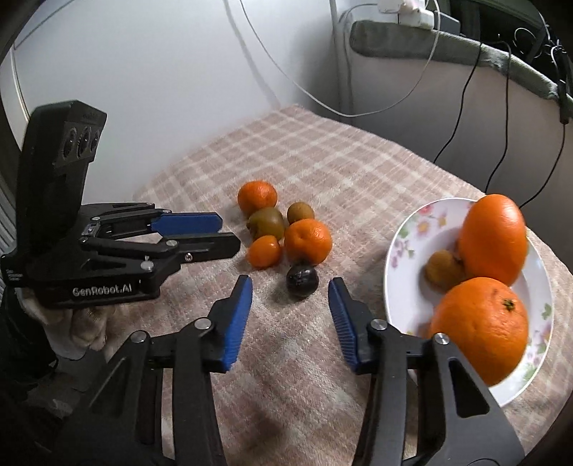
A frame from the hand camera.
Any idea how far the floral plate seen at x=405, y=229 is from the dark plum seen at x=302, y=279? Round it. -> roughly 9 cm
what is distance of the floral plate seen at x=405, y=229 to the camera
Round it. -> roughly 15 cm
How far is the dark plum seen at x=302, y=279 from me, looking through this camera? Round it. -> roughly 15 cm
Is point x=259, y=356 or is point x=401, y=169 the farther one from the camera? -> point x=401, y=169
What is the distance between the camera and point x=192, y=355? Round it. -> roughly 6 cm
